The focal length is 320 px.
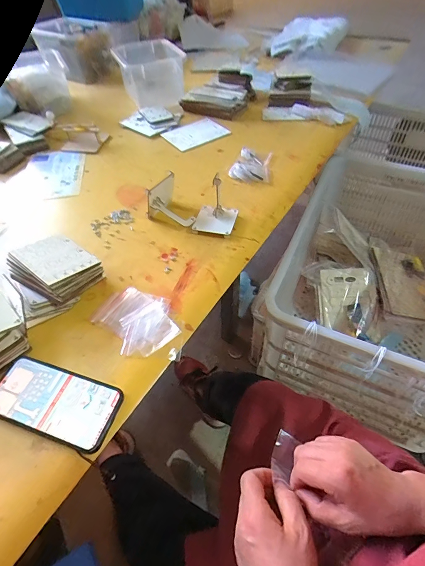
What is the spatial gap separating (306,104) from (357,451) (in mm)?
861

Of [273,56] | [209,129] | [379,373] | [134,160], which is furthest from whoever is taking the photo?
[273,56]

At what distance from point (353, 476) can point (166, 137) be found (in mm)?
835

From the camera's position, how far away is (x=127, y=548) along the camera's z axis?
0.66 m

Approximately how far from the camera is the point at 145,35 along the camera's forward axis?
4.423 feet

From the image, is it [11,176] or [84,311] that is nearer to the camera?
[84,311]

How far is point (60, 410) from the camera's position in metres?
0.39

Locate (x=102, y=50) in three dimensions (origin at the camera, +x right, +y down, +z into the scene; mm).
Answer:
(-394, -833, 1147)

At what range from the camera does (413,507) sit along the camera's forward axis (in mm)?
317

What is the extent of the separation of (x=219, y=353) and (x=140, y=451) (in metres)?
0.43

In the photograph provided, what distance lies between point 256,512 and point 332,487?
82 millimetres

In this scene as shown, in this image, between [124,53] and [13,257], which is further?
[124,53]

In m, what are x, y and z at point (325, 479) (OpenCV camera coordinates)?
(0.117, 0.204, 0.332)

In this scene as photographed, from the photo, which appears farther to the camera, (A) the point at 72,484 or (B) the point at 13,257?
(B) the point at 13,257

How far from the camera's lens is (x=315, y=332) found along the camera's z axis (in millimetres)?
547

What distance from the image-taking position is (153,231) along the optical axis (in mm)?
612

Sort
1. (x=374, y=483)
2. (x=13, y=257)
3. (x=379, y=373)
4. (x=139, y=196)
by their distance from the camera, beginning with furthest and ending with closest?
(x=139, y=196)
(x=379, y=373)
(x=13, y=257)
(x=374, y=483)

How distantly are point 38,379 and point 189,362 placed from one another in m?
0.75

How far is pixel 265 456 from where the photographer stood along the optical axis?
0.53 meters

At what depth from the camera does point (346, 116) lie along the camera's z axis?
88.0 centimetres

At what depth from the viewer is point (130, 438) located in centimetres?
101.2

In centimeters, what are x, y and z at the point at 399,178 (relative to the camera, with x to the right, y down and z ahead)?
(50.1, -28.1, 86.0)

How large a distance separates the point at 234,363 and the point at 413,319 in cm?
61.9
